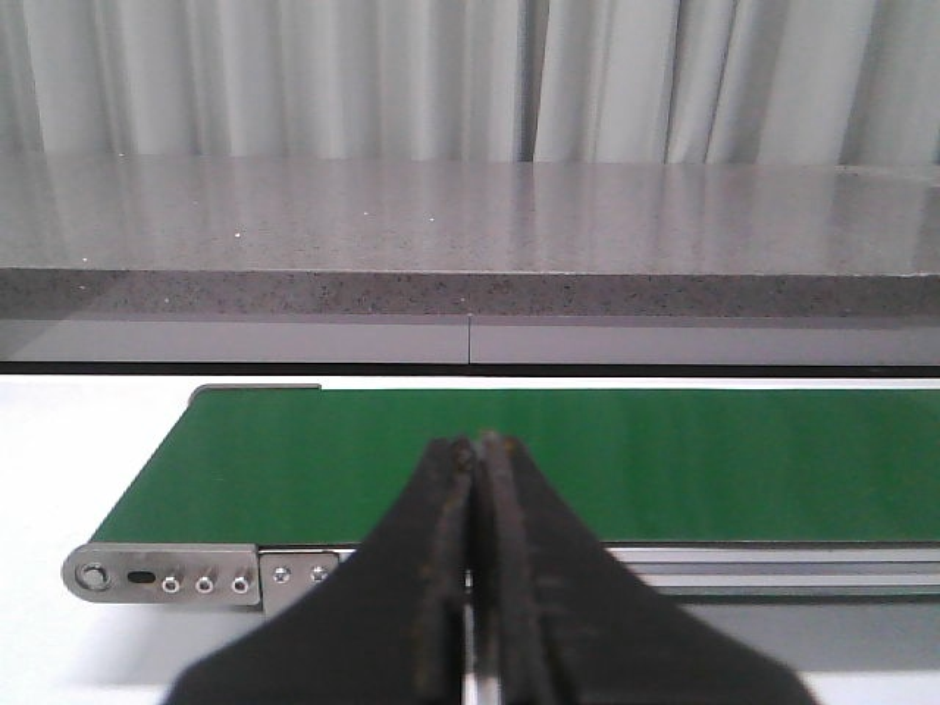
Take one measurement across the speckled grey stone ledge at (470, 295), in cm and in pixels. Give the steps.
Real size ≈ 3.5 cm
Edges: (470, 273), (470, 313)
Size in the image = 313 − 273 = 40 px
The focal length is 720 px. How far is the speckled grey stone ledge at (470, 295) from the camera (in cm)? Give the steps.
Depth = focal length × real size / size in the image = 720 × 3.5 / 40 = 63.0 cm
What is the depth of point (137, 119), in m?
1.107
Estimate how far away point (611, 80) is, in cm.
107.7
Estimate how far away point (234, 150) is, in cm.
115.3
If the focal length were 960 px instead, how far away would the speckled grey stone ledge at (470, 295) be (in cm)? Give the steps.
Depth = focal length × real size / size in the image = 960 × 3.5 / 40 = 84.0 cm
